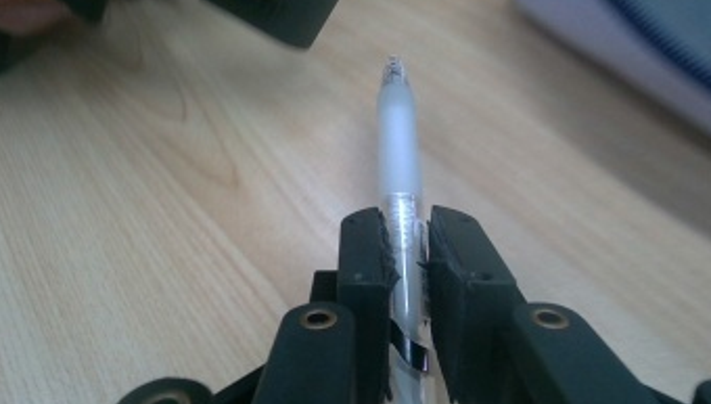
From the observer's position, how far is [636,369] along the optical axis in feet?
0.349

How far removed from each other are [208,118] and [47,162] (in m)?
0.057

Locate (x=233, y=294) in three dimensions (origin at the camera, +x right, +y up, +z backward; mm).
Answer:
(-34, -26, -126)

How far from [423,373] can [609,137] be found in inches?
4.42

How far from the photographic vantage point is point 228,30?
19.8 centimetres

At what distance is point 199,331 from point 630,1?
0.151m

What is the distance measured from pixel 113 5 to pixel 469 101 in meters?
0.171

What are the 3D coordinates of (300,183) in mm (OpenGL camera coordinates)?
(-18, 6, -147)

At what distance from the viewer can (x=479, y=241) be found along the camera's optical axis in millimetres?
84

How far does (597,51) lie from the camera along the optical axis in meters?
0.156

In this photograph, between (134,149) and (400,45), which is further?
(400,45)

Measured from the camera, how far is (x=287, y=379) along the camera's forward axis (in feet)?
0.186

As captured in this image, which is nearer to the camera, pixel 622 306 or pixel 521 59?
pixel 622 306

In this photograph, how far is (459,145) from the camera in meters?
0.152

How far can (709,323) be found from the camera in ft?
0.365

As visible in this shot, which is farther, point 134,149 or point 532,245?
point 134,149

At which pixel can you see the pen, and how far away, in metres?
(402, 158), 0.103 metres

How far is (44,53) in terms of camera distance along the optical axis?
19.9cm
